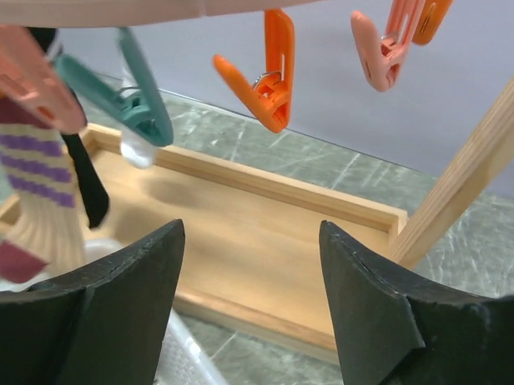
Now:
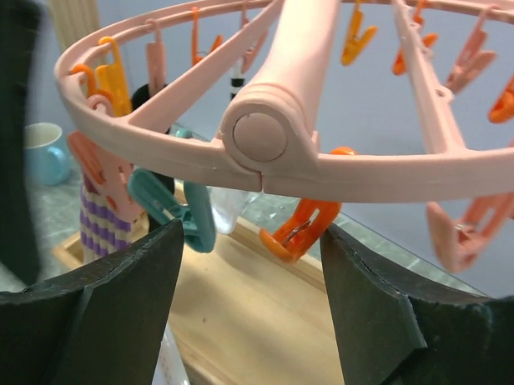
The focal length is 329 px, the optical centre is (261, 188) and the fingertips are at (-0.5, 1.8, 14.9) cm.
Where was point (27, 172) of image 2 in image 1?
out of view
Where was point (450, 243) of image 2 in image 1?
[376, 56]
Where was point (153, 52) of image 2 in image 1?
out of view
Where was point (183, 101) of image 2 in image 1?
out of view
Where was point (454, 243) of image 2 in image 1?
[379, 55]
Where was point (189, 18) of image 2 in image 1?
out of view
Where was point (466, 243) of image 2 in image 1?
[390, 55]
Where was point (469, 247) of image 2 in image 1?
[392, 57]
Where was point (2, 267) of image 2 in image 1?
out of view
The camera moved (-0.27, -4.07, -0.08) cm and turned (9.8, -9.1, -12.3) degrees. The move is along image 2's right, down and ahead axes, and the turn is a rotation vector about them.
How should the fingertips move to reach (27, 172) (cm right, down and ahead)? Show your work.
In image 1: out of view, so can't triangulate
Estimated depth ≈ 13.7 cm
Right of the camera ≈ -9.9 cm
Down from the camera ≈ -0.7 cm
From the fingertips = (right, down, depth) - fingertips = (-9.9, -0.7, 13.7) - (-0.5, 1.8, 14.9) = (-9.4, -2.5, -1.2) cm
Between the fingers? no
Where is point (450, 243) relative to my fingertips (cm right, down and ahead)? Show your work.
In image 1: (376, 56)
Lens distortion: small
Without the rotation = (376, 56) rotated by (-9.8, 9.1, 12.3) degrees = (452, 143)
Disparity in y = 143 - 243 = -100 px
Pixels from centre = 143 - 188 = -45 px
Depth = (focal length × move down - pixels from centre × move ahead) / disparity = (329 × (-4.07) - (-45) × (-0.08)) / (-100) = (-1339.03 - 3.6) / (-100) = -1342.63 / (-100) = 13.4 cm
Right of the camera = (x - centre x) × depth / focal length = (450 - 261) × 13.4 / 329 = 7.7 cm
Down from the camera = (y - centre y) × depth / focal length = (243 - 188) × 13.4 / 329 = 2.2 cm
From the fingertips = (right, down, depth) - fingertips = (7.7, 2.2, 13.4) - (-0.5, 1.8, 14.9) = (8.2, 0.4, -1.5) cm
Between the fingers? no
